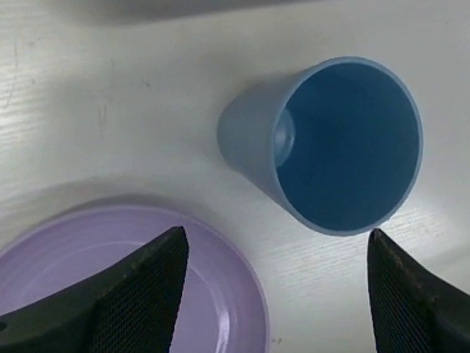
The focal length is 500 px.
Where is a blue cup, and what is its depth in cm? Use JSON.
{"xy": [326, 136], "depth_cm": 33.5}
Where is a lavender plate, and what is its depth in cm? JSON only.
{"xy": [219, 348], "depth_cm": 36.1}
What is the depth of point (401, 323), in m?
0.10
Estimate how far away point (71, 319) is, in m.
0.08
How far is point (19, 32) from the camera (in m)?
0.29
